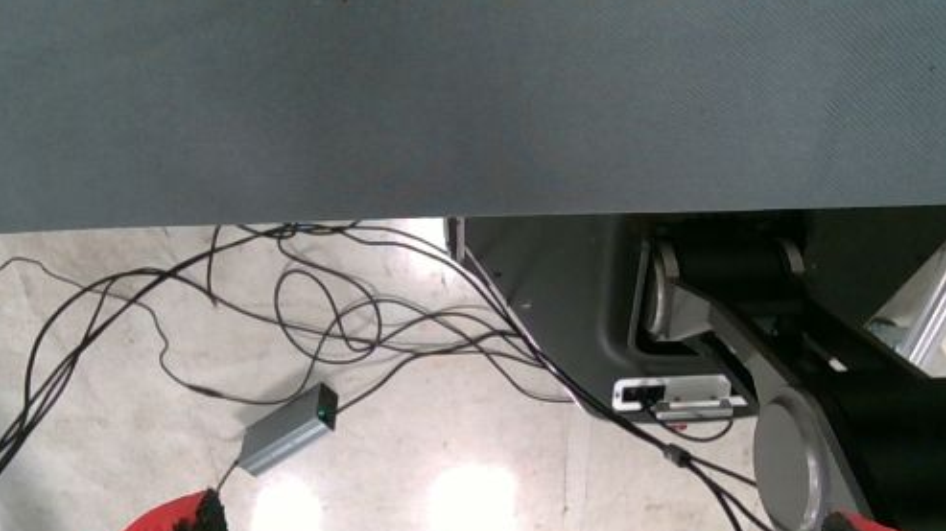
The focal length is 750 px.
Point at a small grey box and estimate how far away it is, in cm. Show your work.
Pixel: (288, 439)
Endpoints: (237, 462), (336, 399)
Span in pixels = √((336 - 237)² + (462 - 399)²) = 117 px
Physical span ≈ 22.5 cm
Distance from the camera = focal length · physical span / span in pixels = 750 · 22.5 / 117 = 144.2 cm
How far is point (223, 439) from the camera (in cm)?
154.6
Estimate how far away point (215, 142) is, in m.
0.206
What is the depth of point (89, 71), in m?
0.192
